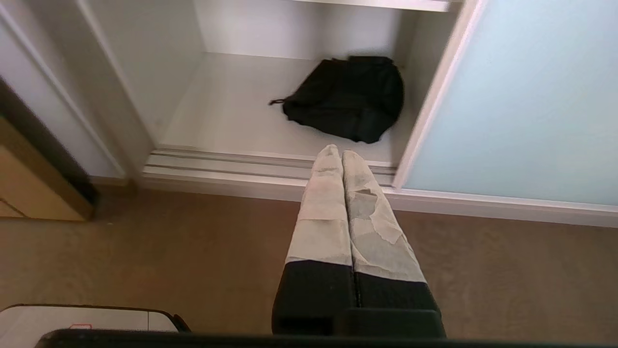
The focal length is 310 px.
Query: Need to know the nearer one: the black fabric bag @ (x=350, y=96) or the pale aqua sliding wardrobe door @ (x=521, y=107). Return JSON.
Result: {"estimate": "pale aqua sliding wardrobe door"}
Query: From this vantage point, how far off is the door track @ (x=231, y=161) (cm)? Return JSON.
Result: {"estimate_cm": 86.6}
Query: From this vantage point, how far off is the point at (x=163, y=288) (cm)? Return JSON.
Result: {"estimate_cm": 72.6}
Query: From this vantage point, how far off is the point at (x=556, y=19) (cm)? Return JSON.
Result: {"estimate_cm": 45.8}
Query: Camera distance of the point at (x=123, y=39) (cm)? Return JSON.
Result: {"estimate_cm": 69.5}
Query: If I'm looking through this camera, how far away is the point at (x=405, y=100) (cm)? Return JSON.
Result: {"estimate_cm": 98.9}
Query: So which is further, the point at (x=439, y=120) or the point at (x=588, y=215)? Return JSON.
Result: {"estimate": "point at (x=588, y=215)"}
Query: Depth estimate for the point at (x=213, y=150), please. Measure in cm. Return JSON.
Result: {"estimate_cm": 88.3}
